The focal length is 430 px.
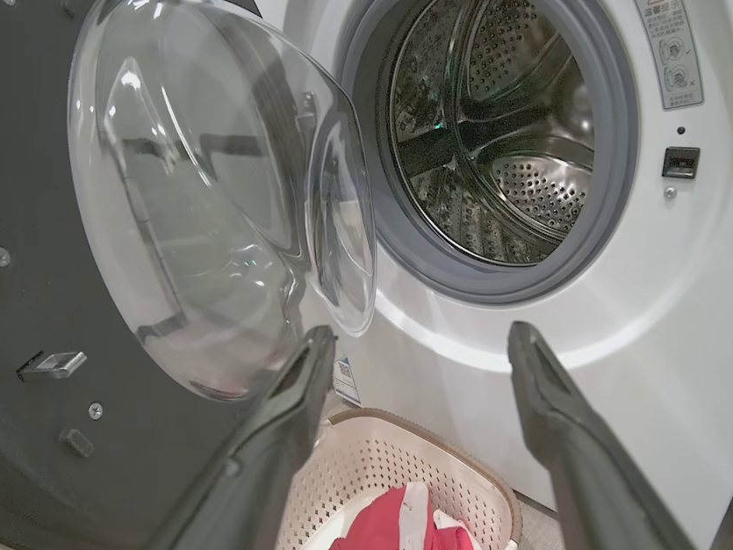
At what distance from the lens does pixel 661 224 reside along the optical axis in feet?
1.022

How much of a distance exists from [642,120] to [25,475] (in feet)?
1.331

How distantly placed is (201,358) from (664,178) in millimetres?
343

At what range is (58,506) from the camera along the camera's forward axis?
19.5 centimetres

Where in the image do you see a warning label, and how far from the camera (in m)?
[668, 44], 0.259 m

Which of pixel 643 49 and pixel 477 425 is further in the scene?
pixel 477 425

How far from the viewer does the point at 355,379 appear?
73.9cm

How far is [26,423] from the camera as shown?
0.182 m

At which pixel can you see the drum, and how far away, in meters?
[497,126], 0.720 meters

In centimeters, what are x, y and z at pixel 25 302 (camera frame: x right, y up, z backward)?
(-13.7, -1.1, -18.6)

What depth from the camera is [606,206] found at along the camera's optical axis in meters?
0.334

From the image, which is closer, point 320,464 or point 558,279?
point 558,279

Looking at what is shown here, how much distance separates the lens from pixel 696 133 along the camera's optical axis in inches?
10.62

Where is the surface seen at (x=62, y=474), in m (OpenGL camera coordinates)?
(-0.129, -0.085, -0.194)

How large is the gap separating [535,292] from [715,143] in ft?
0.673

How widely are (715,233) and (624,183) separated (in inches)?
2.97

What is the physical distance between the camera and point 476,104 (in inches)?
28.30

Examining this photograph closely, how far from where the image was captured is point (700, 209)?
28.4 cm

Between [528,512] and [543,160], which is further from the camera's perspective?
[543,160]
